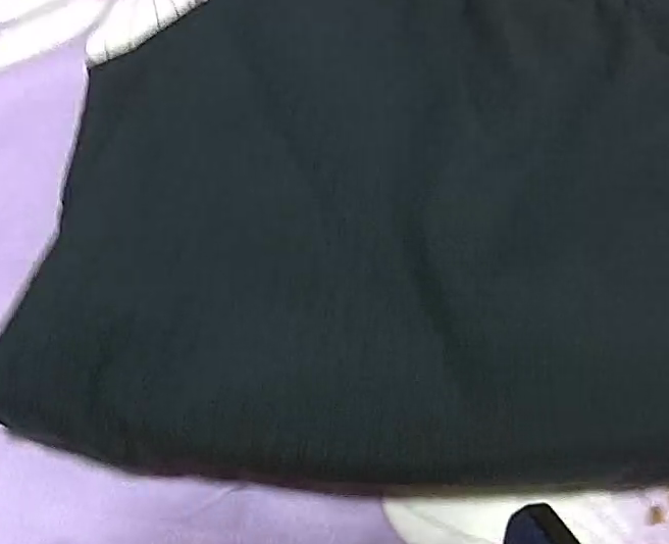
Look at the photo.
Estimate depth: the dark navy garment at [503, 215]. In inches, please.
Close to 7.9 inches.
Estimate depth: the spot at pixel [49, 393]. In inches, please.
Close to 5.5 inches.
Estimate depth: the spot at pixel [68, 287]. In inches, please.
Close to 6.1 inches.
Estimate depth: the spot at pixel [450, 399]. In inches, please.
Close to 6.2 inches.
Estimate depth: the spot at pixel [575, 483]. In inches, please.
Close to 6.1 inches.
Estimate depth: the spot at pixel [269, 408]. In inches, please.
Close to 6.0 inches.
